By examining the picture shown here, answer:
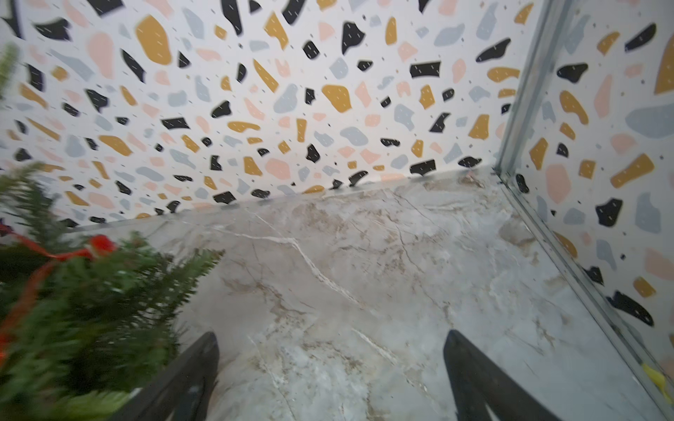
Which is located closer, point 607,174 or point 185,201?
point 607,174

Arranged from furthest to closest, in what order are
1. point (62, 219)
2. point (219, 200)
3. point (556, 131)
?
point (62, 219), point (219, 200), point (556, 131)

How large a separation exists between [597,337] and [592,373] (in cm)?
4.3

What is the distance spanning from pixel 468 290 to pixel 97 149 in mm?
788

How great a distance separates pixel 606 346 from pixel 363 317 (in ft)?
0.905

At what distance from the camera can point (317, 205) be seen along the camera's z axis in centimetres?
52.9

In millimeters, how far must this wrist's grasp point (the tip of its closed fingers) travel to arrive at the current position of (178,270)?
145

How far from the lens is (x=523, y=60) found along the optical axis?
0.399 meters

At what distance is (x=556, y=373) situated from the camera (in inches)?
10.26

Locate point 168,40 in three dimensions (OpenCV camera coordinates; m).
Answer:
(-0.276, -0.266, 0.399)

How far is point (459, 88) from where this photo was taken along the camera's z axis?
433mm

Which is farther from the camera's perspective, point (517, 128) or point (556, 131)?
point (517, 128)

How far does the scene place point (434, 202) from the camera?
1.532 ft

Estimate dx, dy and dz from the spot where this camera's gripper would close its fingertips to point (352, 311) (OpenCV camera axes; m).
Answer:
(0.030, 0.092, 0.257)

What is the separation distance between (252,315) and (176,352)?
0.739ft

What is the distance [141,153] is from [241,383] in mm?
512

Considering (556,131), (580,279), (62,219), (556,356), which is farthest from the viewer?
(62,219)

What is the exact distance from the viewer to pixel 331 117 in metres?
0.475

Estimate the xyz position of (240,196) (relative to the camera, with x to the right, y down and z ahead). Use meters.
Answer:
(-0.238, -0.030, 0.616)

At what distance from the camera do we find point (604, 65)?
0.309m

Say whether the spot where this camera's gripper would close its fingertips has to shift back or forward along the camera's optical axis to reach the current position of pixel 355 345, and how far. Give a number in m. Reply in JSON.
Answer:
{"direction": "forward", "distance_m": 0.225}

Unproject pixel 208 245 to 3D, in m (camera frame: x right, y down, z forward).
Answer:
(-0.267, 0.074, 0.510)

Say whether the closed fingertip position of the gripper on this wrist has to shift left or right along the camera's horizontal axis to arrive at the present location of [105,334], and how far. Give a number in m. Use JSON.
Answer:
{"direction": "left", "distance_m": 0.141}

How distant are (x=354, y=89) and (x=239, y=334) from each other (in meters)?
0.438

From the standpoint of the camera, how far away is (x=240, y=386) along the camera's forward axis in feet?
1.030

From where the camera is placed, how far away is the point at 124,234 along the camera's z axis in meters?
0.600

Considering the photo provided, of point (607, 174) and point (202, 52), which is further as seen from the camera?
point (202, 52)
